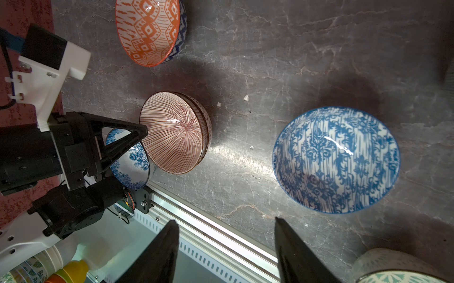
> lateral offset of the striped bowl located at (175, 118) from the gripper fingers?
left 8.3cm
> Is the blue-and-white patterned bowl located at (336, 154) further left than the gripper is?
no
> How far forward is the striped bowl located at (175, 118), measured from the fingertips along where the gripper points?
18.9cm
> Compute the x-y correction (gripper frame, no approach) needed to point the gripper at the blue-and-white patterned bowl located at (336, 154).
right 14.8cm, then down 2.5cm
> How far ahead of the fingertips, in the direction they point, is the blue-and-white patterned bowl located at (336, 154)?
11.9cm
